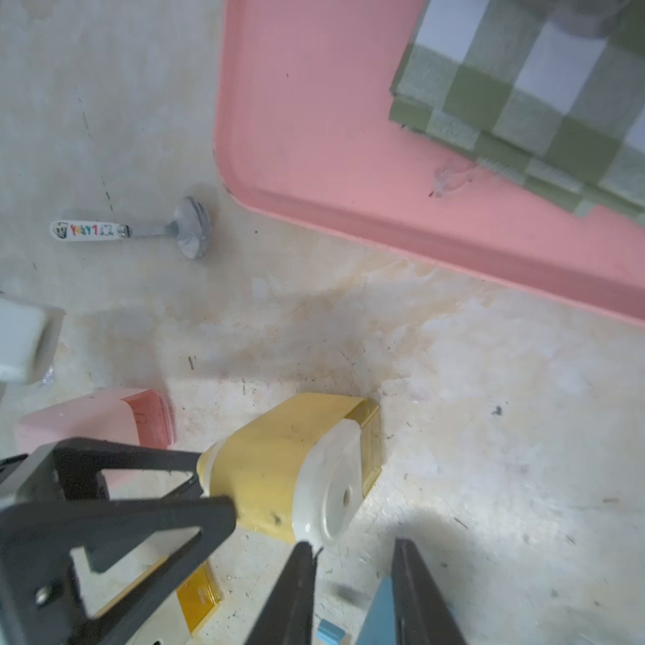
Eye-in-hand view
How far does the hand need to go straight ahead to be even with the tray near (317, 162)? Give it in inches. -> 6 in
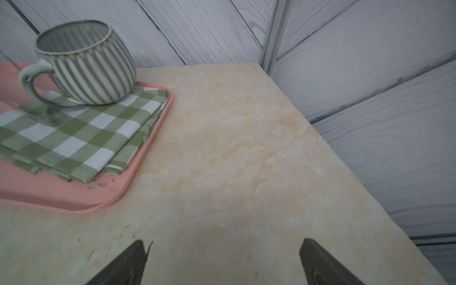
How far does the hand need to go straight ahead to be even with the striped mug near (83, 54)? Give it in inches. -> 7 in
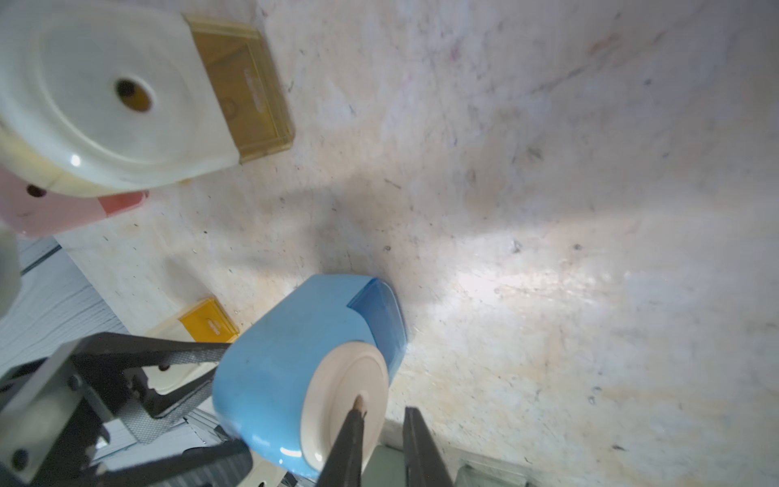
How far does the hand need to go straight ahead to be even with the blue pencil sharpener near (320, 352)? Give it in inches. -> 1 in
